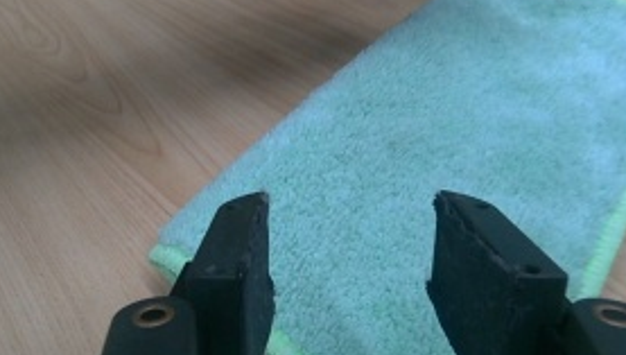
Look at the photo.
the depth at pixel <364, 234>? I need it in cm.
17.5 centimeters
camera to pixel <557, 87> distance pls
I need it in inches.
8.7 inches
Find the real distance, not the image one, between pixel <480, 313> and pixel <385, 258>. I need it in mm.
88 millimeters
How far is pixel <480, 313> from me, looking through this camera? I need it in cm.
8.2 centimeters
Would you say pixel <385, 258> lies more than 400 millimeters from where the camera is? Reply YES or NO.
NO
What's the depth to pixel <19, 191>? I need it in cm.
20.9 centimeters
